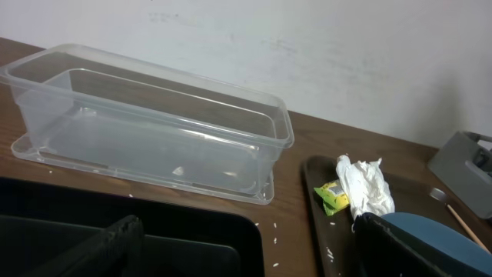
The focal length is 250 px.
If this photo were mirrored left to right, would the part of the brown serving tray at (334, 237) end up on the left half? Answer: yes
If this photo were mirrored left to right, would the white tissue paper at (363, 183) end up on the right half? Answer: no
